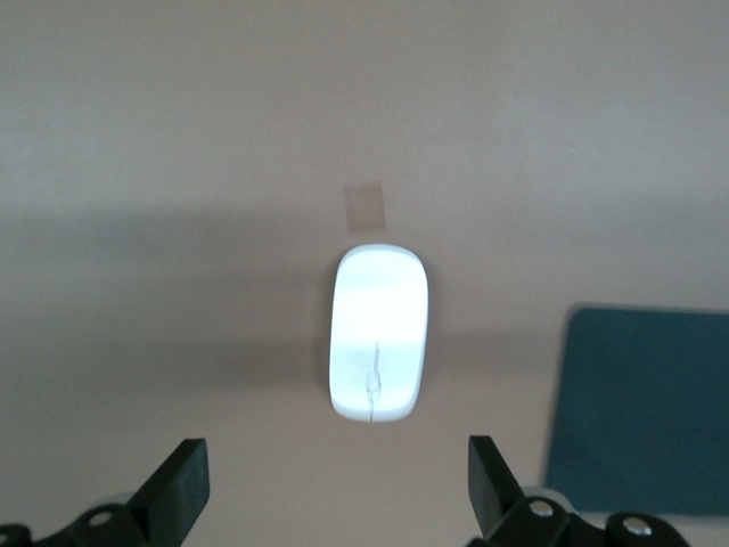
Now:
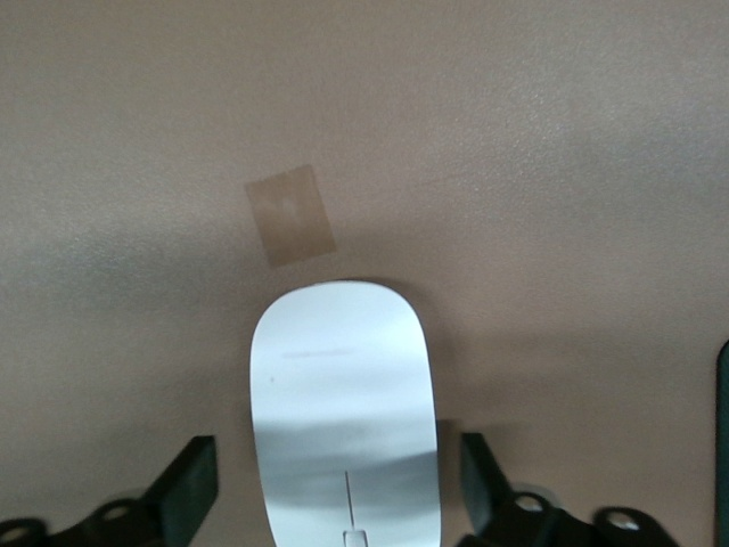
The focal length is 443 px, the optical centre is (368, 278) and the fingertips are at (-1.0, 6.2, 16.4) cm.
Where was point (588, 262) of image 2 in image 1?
[513, 260]
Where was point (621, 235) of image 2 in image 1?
[531, 249]
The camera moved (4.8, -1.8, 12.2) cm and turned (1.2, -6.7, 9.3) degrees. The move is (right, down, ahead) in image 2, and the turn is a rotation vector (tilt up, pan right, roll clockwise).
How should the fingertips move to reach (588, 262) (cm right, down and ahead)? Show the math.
Same point in image 1: (513, 260)
Lens distortion: small
With the camera's turn undone = (513, 260) rotated by (-1.2, 6.7, -9.3) degrees = (568, 240)
Shift in y = 240 - 262 = -22 px
Pixels from centre = 240 - 278 = -38 px
Depth = (focal length * move down - pixels from centre * move ahead) / shift = (443 * (-1.8) - (-38) * 12.2) / (-22) = (-797.4 - (-463.6)) / (-22) = -333.8 / (-22) = 15.2 cm
Right of the camera = (x - centre x) * depth / focal length = (588 - 368) * 15.2 / 443 = 7.5 cm
Down from the camera = (y - centre y) * depth / focal length = (262 - 278) * 15.2 / 443 = -0.5 cm
Offset = (right, down, depth) - fingertips = (7.5, -0.5, 15.2) - (-1.0, 6.2, 16.4) = (8.5, -6.7, -1.2) cm
Between the fingers? no
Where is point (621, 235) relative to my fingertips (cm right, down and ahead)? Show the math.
Same point in image 1: (531, 249)
Lens distortion: small
With the camera's turn undone = (531, 249) rotated by (-1.2, 6.7, -9.3) degrees = (586, 225)
Shift in x = 586 - 621 = -35 px
Pixels from centre = 586 - 368 = 218 px
Depth = (focal length * move right - pixels from centre * move ahead) / shift = (443 * 4.8 - 218 * 12.2) / (-35) = (2126.4 - 2659.6) / (-35) = -533.2 / (-35) = 15.2 cm
Right of the camera = (x - centre x) * depth / focal length = (621 - 368) * 15.2 / 443 = 8.7 cm
Down from the camera = (y - centre y) * depth / focal length = (235 - 278) * 15.2 / 443 = -1.5 cm
Offset = (right, down, depth) - fingertips = (8.7, -1.5, 15.2) - (-1.0, 6.2, 16.4) = (9.7, -7.7, -1.2) cm
Between the fingers? no
